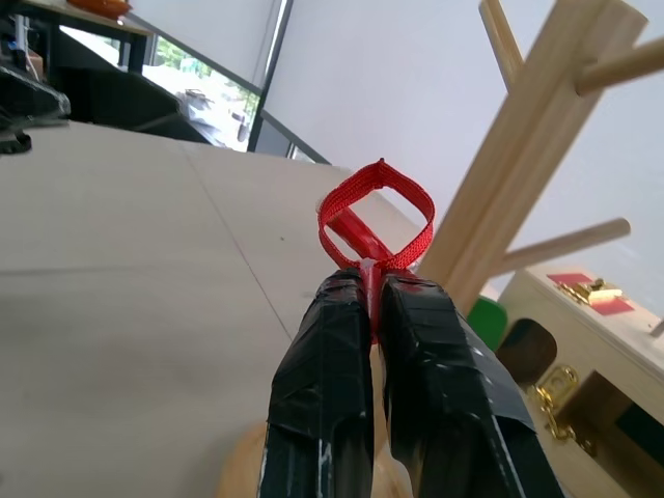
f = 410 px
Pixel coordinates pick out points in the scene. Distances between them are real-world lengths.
[request] Judging from the image, how far is the point at (445, 279) from the point at (529, 311)?
[reply] 0.227m.
[request] checking depth order, the point at (616, 308) or the point at (334, 214) nearer the camera?
[reply] The point at (334, 214).
[request] how far away is the point at (571, 370) from the camera in this shot
[reply] 0.319m.
[request] How much is the distance from the point at (571, 370) to the point at (616, 308)?
[reply] 0.073m.
